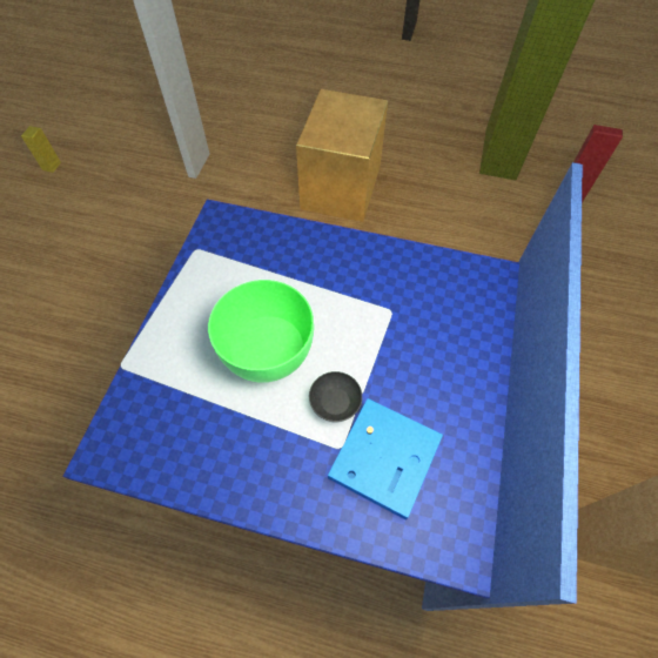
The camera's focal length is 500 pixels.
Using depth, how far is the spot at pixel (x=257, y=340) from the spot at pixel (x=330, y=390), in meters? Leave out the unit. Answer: 0.216
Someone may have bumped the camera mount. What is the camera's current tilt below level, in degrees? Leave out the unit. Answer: 60
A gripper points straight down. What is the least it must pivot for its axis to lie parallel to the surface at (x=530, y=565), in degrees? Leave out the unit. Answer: 0
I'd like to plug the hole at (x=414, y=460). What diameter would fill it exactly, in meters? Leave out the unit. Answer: 0.022
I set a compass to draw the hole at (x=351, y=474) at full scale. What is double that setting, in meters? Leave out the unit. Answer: 0.017
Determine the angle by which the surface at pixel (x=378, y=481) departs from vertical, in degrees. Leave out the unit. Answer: 90
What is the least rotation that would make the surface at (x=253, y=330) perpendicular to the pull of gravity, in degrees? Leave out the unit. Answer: 0
